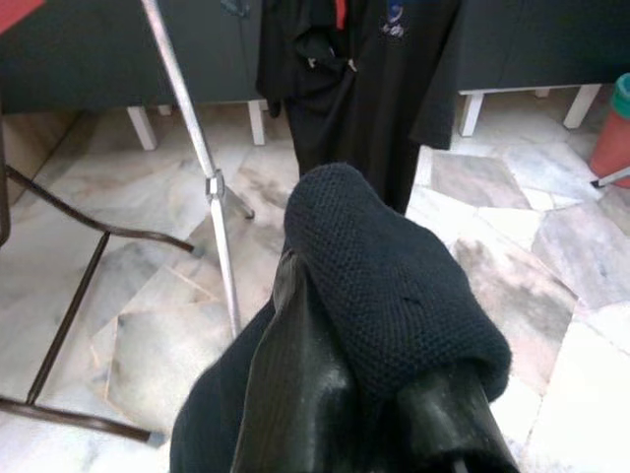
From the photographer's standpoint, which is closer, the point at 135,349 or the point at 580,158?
the point at 135,349

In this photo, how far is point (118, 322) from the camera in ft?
3.048

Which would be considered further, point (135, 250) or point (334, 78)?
point (135, 250)

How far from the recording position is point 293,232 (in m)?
0.073

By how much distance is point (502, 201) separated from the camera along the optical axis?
117.7 cm

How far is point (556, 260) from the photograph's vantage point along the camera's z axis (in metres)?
1.018

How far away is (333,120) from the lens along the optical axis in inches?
28.47

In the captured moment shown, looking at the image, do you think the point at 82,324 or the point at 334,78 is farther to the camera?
the point at 82,324

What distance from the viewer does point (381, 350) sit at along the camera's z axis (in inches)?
2.15

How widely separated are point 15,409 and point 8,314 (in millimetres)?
384

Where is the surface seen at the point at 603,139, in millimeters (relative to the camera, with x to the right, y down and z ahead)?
(861, -286, 1188)

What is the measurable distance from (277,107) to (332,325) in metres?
0.825

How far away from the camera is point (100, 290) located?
0.990m

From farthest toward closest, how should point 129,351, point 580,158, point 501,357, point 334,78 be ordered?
point 580,158
point 129,351
point 334,78
point 501,357

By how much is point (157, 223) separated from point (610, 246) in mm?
1250

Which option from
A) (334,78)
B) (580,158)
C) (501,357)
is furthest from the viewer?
(580,158)

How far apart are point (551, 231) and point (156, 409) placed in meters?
1.074

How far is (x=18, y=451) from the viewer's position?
0.759 metres

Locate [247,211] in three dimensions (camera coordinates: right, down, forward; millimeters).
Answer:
(-200, -67, 1147)

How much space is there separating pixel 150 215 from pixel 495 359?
1246 mm

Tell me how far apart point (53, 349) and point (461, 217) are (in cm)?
102.7

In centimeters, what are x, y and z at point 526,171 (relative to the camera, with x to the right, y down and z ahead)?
(66.7, -20.0, 126.7)

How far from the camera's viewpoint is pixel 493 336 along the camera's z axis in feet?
0.205
